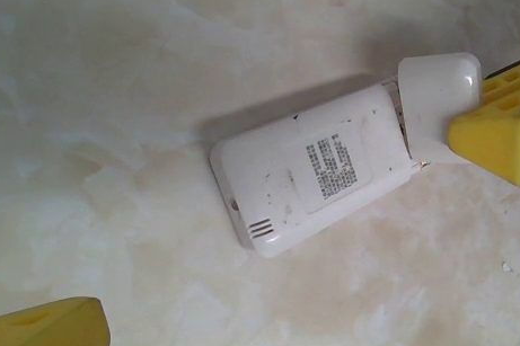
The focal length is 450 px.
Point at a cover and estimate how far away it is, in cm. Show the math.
Position in the image: (439, 95)
Endpoints: (440, 54), (440, 162)
Size in pixels = 162 - 54 = 108 px
True size ~ 5.4 cm
Distance from the camera = focal length * true size / size in pixels = 450 * 5.4 / 108 = 22.5 cm
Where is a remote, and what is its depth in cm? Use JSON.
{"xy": [310, 170], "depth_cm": 19.6}
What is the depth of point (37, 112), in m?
0.158
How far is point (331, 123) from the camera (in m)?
0.204
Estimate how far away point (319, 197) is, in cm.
19.8
